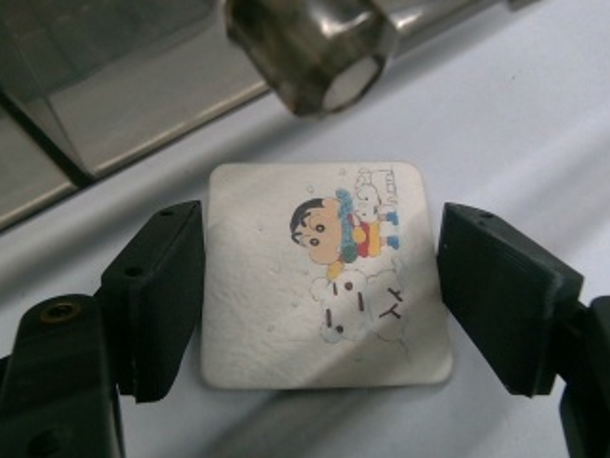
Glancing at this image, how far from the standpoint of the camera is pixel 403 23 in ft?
0.455

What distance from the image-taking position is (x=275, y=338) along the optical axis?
98 mm

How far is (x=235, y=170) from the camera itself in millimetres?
105

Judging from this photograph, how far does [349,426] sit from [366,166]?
0.066 m

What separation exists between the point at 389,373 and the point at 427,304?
0.018 m

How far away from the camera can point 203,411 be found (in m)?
0.095

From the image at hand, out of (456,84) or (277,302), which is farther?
(456,84)

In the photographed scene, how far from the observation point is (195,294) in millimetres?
90

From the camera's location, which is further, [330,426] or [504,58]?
[504,58]

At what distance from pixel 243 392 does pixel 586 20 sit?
0.533 ft

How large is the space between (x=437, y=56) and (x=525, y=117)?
1.32 inches

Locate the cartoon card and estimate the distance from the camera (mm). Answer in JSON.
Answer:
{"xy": [325, 277], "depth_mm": 101}

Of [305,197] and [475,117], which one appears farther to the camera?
[475,117]

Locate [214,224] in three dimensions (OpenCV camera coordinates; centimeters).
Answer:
(-2.2, -0.1, 9.9)

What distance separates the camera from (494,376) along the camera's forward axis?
101 mm

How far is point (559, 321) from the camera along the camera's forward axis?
2.64 inches

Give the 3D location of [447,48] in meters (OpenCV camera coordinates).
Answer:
(0.046, -0.059, 0.136)

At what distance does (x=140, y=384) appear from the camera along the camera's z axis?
0.223ft
